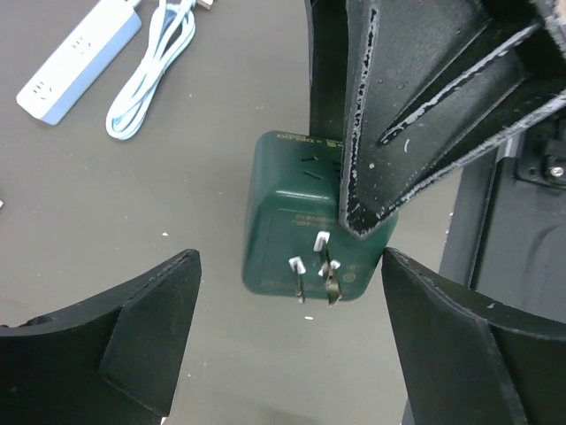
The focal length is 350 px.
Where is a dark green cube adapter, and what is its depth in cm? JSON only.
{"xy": [295, 174], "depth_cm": 13.1}
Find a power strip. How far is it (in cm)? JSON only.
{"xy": [101, 35], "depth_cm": 40.5}
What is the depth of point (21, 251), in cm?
40.5
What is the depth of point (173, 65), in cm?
42.2
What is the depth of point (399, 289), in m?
0.12
